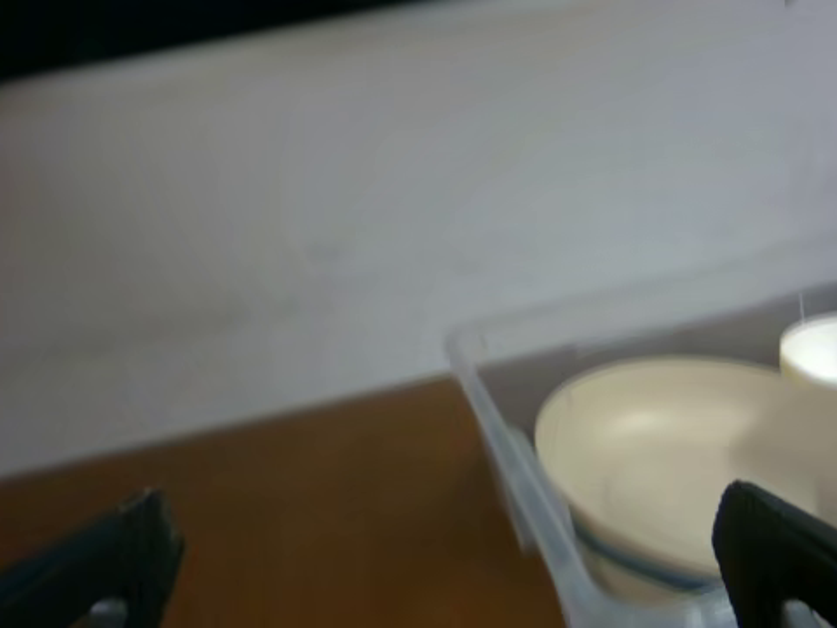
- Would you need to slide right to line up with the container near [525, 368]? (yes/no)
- yes
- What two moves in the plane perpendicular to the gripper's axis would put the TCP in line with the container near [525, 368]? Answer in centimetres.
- Go 5 centimetres right and 15 centimetres down.
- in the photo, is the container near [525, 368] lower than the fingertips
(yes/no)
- No.
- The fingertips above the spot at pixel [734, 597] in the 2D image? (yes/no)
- Yes.
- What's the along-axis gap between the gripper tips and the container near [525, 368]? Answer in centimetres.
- Looks like 29 centimetres.
